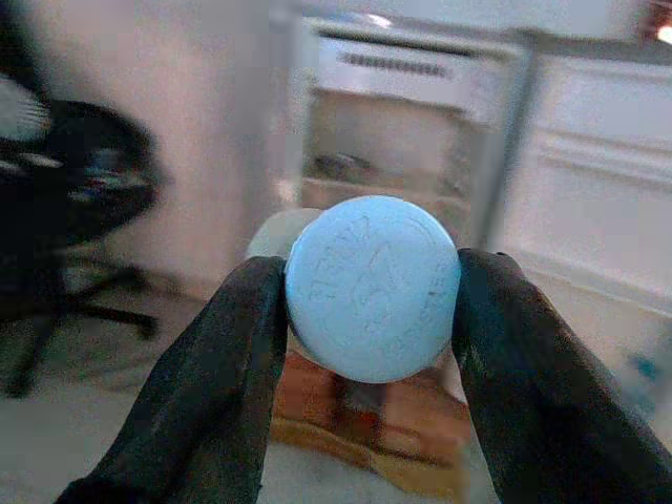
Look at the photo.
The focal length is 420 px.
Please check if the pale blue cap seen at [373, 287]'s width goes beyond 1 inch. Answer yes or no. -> Yes.
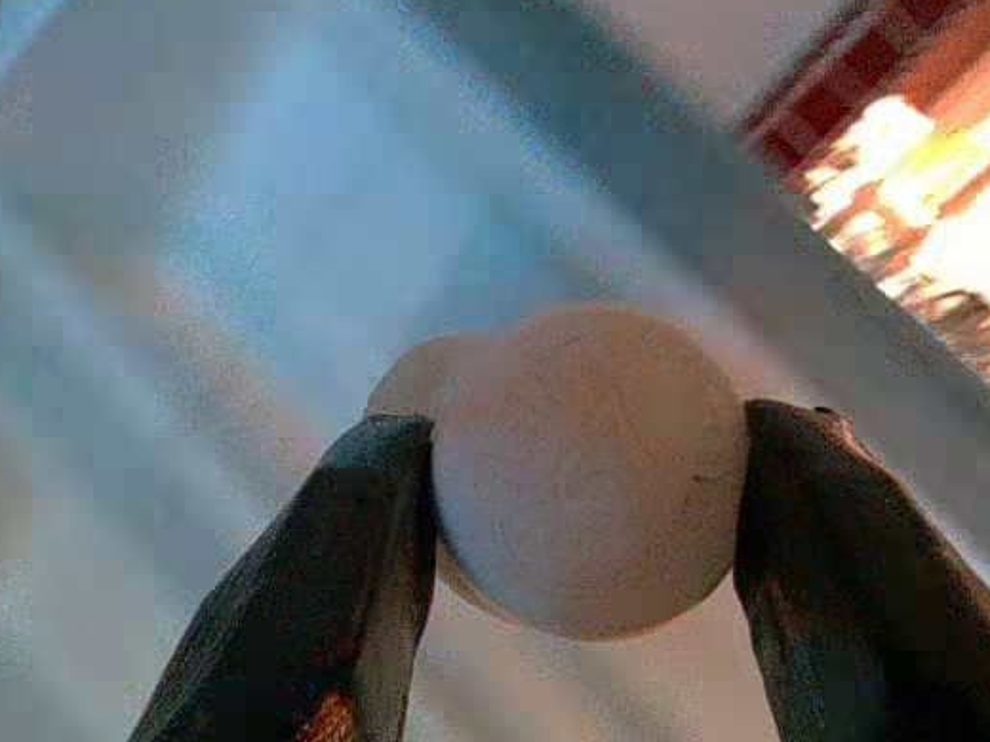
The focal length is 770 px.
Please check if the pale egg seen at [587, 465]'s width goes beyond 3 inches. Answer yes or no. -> No.
